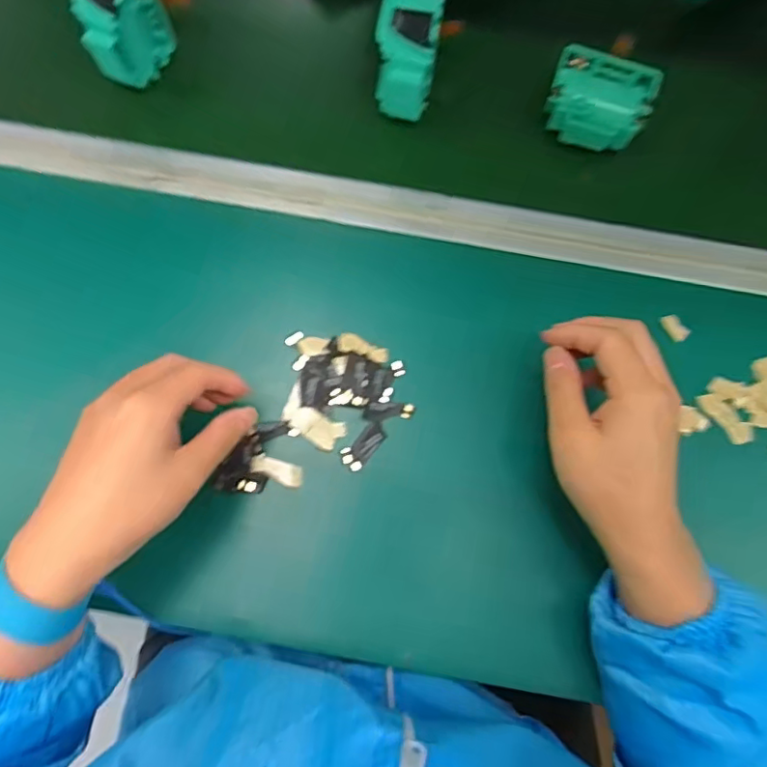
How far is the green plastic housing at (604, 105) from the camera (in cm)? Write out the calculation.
Opposite edges: (552, 81), (652, 112)
Actual size ≈ 8.0 cm
Size in the image = √((652 - 552)² + (112 - 81)²) = 105 px
Focal length ≈ 570 px
Distance = focal length · actual size / size in the image = 570 · 8.0 / 105 = 43.4 cm
